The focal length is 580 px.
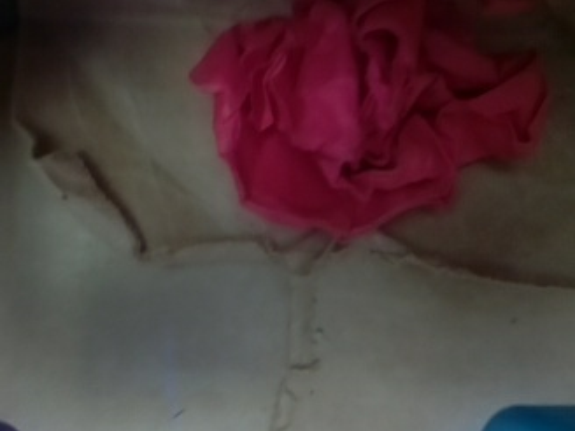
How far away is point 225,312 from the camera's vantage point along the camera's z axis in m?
0.128

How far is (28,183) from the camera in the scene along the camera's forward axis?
123mm

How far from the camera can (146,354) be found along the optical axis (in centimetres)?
12.5

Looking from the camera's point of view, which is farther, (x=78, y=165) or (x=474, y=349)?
(x=474, y=349)

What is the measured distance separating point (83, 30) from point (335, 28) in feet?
0.186

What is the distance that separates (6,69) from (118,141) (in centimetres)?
2.9

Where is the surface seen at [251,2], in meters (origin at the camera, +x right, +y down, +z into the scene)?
(-0.008, -0.046, 0.126)

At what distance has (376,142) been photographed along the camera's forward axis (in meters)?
0.103

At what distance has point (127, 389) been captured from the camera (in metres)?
0.124

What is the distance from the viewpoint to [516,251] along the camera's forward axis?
12.6cm

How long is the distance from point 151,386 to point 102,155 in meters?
0.052

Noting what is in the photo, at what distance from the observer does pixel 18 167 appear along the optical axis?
122 mm

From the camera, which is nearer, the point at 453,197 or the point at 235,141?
the point at 235,141

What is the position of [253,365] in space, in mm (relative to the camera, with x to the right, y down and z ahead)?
(-7, 33, 128)

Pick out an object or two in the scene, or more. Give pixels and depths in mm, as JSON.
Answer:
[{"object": "red paper", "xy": [370, 113], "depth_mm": 96}]

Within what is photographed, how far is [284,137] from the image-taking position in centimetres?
10.7

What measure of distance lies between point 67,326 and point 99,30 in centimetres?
6.4
